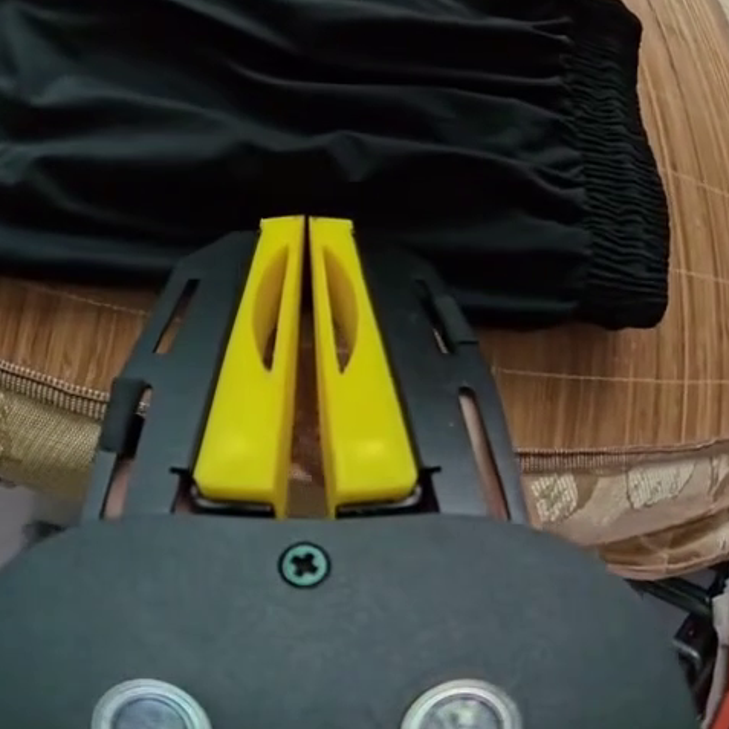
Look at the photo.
> From pixel [511, 208], how far is pixel [43, 479]?
1. 0.56 m 2. 0.27 m
2. 0.27 m
> Estimate how far from the lens pixel [359, 68] is.
1. 0.18 m 2. 0.09 m 3. 0.35 m 4. 0.70 m
1. 0.18 m
> Looking at this photo, is pixel [133, 141] or pixel [596, 156] farther from where the picture was taken?
1. pixel [596, 156] 2. pixel [133, 141]
1. pixel [596, 156]
> In this picture, how far from the camera is pixel [43, 479]?
1. 1.58 m 2. 0.18 m 3. 0.77 m 4. 0.38 m
2. 0.18 m
